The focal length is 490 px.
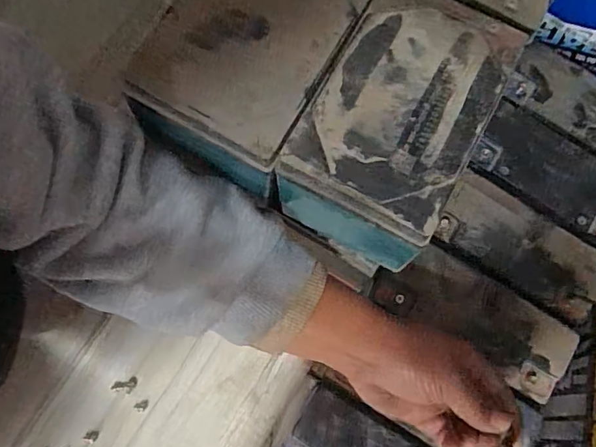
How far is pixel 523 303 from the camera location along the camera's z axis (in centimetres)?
41.0

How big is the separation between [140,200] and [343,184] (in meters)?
0.118

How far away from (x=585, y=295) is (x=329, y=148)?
11.60 inches

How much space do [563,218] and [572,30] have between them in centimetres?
21.2

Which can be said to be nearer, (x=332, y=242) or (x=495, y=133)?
(x=332, y=242)

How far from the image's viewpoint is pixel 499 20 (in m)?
0.302

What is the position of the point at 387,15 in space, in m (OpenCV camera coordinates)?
(0.055, -0.126, 0.303)

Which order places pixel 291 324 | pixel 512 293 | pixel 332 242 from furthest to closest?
pixel 512 293 > pixel 332 242 > pixel 291 324

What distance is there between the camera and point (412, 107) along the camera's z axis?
0.931ft

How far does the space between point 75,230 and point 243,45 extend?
143 mm

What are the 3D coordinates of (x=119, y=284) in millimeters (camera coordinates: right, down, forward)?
(-108, 37, 301)

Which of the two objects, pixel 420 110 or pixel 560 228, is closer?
pixel 420 110

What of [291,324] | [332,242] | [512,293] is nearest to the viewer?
[291,324]

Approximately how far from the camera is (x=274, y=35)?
0.300 meters

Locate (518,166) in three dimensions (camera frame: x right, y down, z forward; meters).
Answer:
(0.203, -0.052, 0.442)

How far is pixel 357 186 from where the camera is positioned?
27.0 cm

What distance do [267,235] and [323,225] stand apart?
0.050 metres

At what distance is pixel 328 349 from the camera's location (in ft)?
1.092

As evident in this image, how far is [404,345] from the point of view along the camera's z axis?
32.9 centimetres

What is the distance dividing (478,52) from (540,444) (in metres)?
0.309

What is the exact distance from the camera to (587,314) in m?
0.416

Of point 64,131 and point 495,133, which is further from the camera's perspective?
point 495,133

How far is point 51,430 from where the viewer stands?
0.530 m
